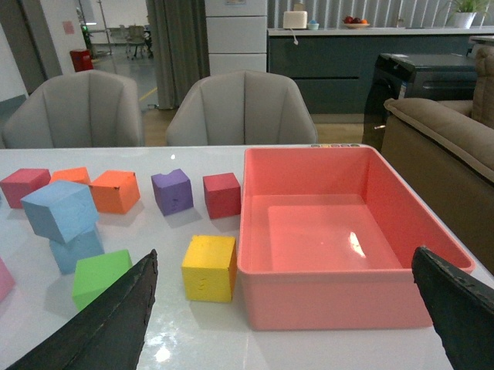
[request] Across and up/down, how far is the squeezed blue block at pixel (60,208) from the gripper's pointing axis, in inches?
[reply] The gripper should go 10.0 inches to the left and 6.0 inches down.
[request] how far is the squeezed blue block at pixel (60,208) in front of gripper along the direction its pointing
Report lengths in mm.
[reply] About 256 millimeters.
